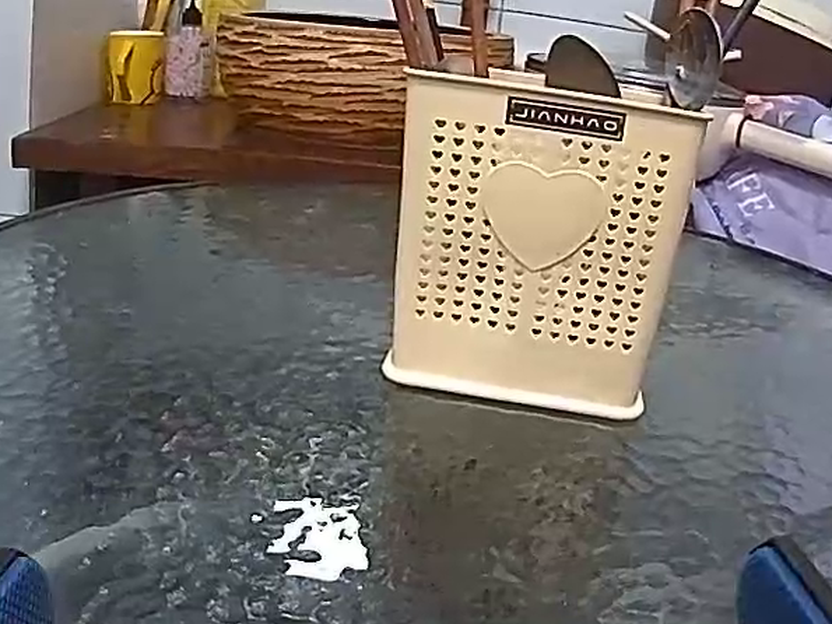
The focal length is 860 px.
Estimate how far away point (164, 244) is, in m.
0.613
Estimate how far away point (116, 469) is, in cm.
33.6
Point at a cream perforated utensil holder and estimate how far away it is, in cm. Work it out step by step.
Location: (547, 235)
Endpoints: (401, 220), (673, 264)
Span in the image = sqrt((673 - 401)^2 + (264 - 220)^2) = 276 px
Real span: about 13.1 cm
Depth = focal length * real span / span in the image = 860 * 13.1 / 276 = 40.8 cm
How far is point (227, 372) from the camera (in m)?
0.430
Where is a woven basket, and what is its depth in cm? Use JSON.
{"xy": [313, 56], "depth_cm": 93.9}
